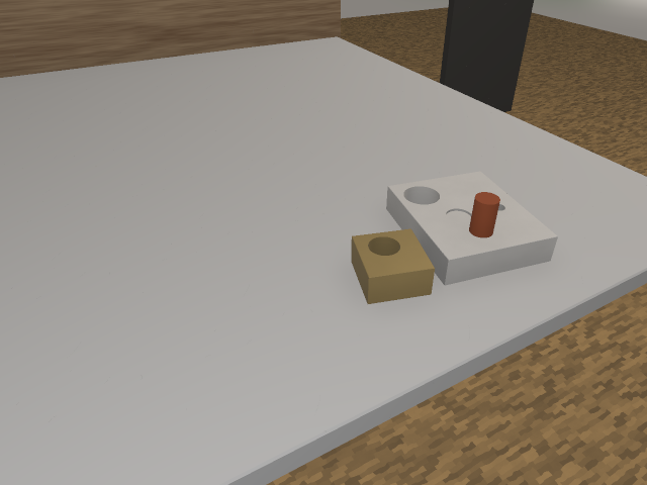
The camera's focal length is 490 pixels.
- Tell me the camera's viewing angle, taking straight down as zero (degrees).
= 54
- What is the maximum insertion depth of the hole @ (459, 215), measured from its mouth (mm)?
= 3
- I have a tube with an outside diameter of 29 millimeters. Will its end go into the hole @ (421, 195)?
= Yes
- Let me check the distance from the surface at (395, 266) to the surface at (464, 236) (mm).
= 100
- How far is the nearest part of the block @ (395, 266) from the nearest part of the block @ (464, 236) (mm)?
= 13
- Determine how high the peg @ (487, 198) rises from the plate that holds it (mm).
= 44
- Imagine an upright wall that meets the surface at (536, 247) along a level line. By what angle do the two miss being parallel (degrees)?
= 1
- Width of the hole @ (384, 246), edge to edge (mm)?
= 36
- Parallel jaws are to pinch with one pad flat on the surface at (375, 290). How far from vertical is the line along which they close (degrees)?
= 90
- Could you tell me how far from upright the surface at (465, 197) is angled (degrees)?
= 90
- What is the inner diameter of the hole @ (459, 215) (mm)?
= 32
